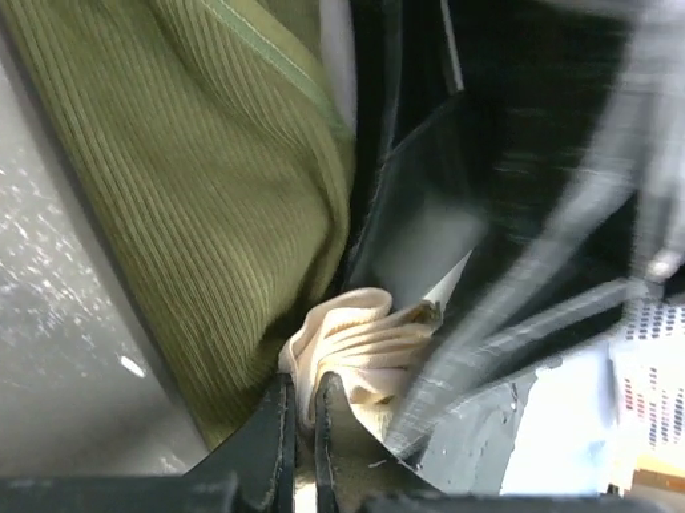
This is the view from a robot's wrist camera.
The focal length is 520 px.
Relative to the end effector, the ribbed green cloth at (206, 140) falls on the left.
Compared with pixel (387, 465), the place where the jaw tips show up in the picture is higher.
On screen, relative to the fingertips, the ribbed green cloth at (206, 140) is higher.
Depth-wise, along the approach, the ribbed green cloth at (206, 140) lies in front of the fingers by 0.025m.
